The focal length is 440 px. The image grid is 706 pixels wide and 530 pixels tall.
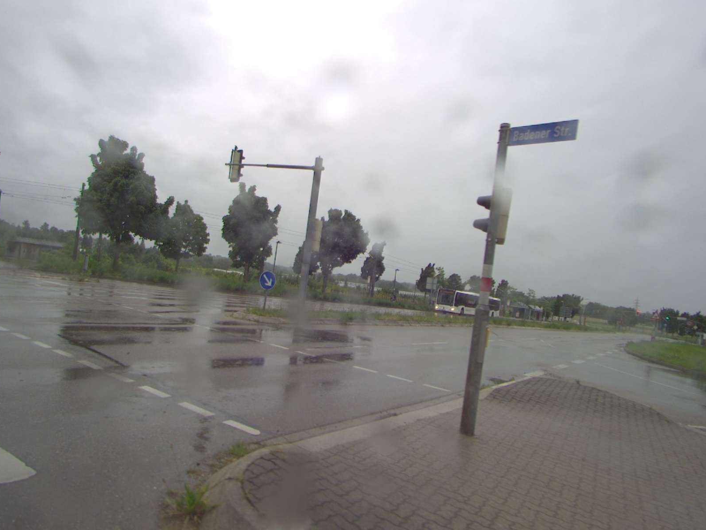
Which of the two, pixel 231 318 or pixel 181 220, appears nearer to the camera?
pixel 231 318

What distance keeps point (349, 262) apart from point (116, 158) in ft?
79.3

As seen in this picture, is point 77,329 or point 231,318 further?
point 231,318

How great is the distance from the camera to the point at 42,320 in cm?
832

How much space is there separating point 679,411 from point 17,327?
41.1ft

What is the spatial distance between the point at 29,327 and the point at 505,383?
9.04 metres

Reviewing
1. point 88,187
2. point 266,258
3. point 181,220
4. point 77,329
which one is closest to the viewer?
point 77,329

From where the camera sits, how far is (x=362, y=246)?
46.1m

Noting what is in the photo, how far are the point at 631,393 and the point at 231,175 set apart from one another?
15719 mm

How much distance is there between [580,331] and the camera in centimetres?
5117

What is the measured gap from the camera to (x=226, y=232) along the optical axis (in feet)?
123

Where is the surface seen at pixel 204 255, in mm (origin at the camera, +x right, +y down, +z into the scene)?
(-17842, -1135, 51391)

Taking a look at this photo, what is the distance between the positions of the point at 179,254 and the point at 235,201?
18412mm

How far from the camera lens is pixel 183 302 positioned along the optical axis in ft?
55.0

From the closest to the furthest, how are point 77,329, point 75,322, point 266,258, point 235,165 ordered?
point 77,329
point 75,322
point 235,165
point 266,258

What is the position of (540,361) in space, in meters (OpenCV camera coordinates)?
(5.75, 2.87, 13.57)

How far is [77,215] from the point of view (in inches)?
1148

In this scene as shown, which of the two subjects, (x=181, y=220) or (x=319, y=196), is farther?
(x=181, y=220)

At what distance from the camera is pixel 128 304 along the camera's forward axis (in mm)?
13091

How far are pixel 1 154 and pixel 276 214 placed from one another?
2025 cm

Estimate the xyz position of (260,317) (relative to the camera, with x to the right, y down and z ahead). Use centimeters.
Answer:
(-293, 159, 1353)

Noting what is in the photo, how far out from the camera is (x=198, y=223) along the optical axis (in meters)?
50.2

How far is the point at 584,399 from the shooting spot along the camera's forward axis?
25.0ft
